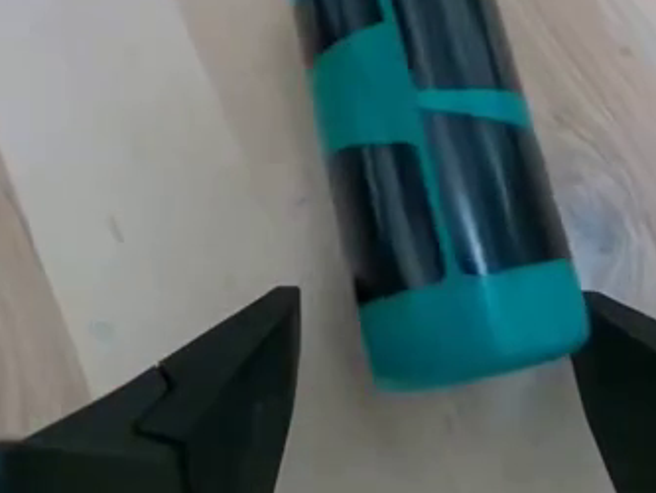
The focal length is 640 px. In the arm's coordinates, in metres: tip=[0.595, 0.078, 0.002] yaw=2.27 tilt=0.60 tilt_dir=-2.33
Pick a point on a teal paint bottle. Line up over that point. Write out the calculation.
Teal paint bottle: pixel (424, 144)
Going straight down, the gripper lands at: (436, 317)
Gap right in the image ≈ -0.002 m
Gap up in the image ≈ 0.021 m
Image right, in the arm's axes = (cos(yaw), sin(yaw)) = (cos(2.27), sin(2.27)) = (-0.644, 0.765)
Image up, in the arm's axes = (-sin(yaw), cos(yaw)) = (-0.765, -0.644)
Move = gap right × image right + gap up × image up = -0.002 × (-0.644, 0.765) + 0.021 × (-0.765, -0.644) = (-0.015, -0.015) m
New position = tip + move = (0.595, 0.078) + (-0.015, -0.015) = (0.580, 0.063) m
Length of the move = √((-0.015)² + (-0.015)²) = 0.021 m
Lined up to begin with (within 0.02 m)? 0.021 ≥ 0.02, so no
